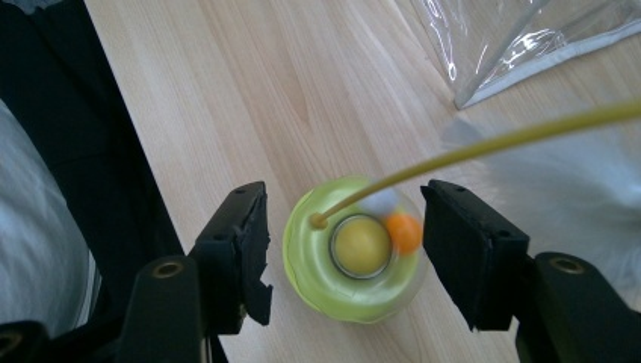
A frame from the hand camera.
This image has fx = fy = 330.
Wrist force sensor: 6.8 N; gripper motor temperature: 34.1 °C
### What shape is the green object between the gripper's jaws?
It is round.

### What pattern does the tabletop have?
Light wood grain

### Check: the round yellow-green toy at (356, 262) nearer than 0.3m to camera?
Yes

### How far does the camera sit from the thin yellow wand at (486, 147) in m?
The thin yellow wand at (486, 147) lies at roughly 0.256m from the camera.

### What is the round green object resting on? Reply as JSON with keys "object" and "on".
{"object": "round green object", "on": "wooden table"}

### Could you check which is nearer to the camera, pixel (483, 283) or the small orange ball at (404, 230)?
Comparing pixel (483, 283) with the small orange ball at (404, 230), the nearer to the camera is pixel (483, 283).

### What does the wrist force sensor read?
The wrist force sensor reads 6.8 N.

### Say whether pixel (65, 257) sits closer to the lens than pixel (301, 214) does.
No

